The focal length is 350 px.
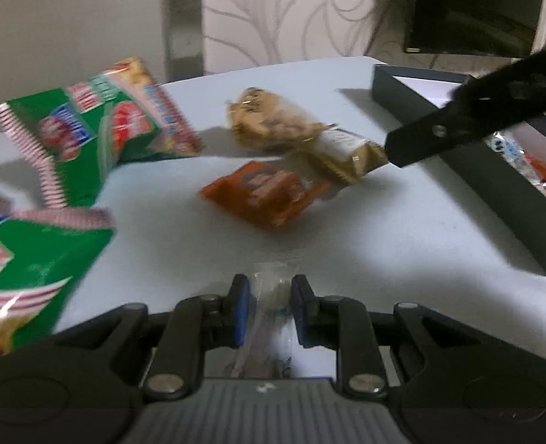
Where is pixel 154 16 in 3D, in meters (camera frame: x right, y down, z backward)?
(-0.165, -0.284, -0.397)

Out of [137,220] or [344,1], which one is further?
[344,1]

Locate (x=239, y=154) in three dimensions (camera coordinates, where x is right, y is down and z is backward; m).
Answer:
(-0.027, -0.055, -0.277)

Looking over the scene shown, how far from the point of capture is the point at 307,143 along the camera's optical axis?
25.0cm

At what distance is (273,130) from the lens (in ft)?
0.829

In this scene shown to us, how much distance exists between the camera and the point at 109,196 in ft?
0.753

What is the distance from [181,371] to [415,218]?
0.670ft

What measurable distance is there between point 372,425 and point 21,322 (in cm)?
12.9

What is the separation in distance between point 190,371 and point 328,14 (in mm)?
702

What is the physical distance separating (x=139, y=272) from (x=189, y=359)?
125 millimetres

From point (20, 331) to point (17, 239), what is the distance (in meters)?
0.042

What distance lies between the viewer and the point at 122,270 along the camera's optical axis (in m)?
0.182

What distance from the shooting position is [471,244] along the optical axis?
8.31 inches

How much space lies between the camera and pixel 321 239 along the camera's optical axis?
0.689ft

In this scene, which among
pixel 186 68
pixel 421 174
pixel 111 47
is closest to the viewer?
pixel 421 174

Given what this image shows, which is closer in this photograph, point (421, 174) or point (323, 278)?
point (323, 278)

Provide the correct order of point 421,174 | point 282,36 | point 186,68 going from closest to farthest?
point 421,174
point 186,68
point 282,36

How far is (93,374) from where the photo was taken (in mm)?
59

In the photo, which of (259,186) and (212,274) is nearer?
(212,274)

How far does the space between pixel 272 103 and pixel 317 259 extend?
0.131 meters

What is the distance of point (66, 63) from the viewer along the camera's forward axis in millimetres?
371

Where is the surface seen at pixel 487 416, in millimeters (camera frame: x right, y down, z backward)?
(39, 36, -47)

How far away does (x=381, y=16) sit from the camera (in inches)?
25.74
